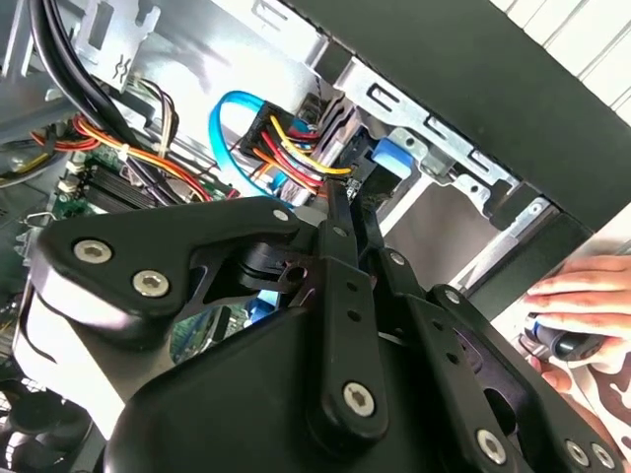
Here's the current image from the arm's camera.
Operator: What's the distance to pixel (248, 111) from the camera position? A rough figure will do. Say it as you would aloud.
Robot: thirty-one centimetres
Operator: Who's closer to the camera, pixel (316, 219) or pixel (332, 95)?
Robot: pixel (316, 219)
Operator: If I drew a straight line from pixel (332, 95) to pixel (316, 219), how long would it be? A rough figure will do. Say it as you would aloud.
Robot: seventeen centimetres
